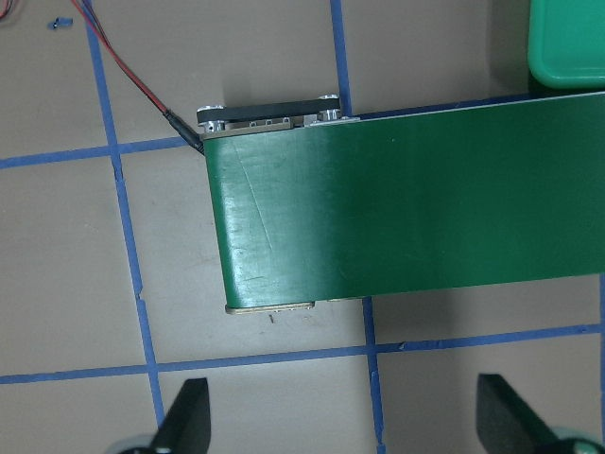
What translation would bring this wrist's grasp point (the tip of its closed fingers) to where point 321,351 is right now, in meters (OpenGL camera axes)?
(0.005, -0.073, -0.307)

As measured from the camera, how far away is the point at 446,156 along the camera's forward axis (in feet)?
1.185

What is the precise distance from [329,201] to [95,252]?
0.263m

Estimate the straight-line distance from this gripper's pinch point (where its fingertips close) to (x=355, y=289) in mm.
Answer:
221

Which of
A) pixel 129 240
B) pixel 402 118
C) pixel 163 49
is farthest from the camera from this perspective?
pixel 129 240

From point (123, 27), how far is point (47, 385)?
393 mm

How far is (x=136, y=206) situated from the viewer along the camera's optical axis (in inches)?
17.84

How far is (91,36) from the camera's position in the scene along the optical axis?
1.408 feet

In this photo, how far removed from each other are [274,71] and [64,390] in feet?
1.364

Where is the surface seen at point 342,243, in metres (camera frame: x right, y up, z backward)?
(0.032, -0.013, -0.375)

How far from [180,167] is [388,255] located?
22.7cm

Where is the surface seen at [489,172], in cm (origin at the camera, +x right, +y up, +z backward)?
(15.2, 4.6, -36.2)

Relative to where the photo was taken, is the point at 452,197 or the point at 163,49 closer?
the point at 452,197

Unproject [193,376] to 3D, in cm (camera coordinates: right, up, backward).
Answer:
(-12.2, -16.2, -48.0)

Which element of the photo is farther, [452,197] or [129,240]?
[129,240]

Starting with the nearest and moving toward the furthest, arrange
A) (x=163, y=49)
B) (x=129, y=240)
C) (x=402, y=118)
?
(x=402, y=118), (x=163, y=49), (x=129, y=240)

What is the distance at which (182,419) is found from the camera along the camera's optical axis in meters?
0.119

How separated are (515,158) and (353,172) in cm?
13.3

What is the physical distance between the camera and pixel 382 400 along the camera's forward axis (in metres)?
0.473

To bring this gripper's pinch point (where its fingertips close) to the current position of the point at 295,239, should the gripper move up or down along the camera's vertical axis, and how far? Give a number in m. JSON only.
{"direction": "up", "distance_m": 0.048}

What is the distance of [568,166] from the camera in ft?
1.176

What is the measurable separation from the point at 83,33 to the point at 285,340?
1.213 feet

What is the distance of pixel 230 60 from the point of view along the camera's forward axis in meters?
0.426

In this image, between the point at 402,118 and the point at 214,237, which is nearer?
the point at 402,118

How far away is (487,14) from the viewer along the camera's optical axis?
40.8cm

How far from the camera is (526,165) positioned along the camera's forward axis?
1.180 ft

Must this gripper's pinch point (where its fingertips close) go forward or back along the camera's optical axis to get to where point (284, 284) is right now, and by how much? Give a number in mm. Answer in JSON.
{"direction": "forward", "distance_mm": 221}
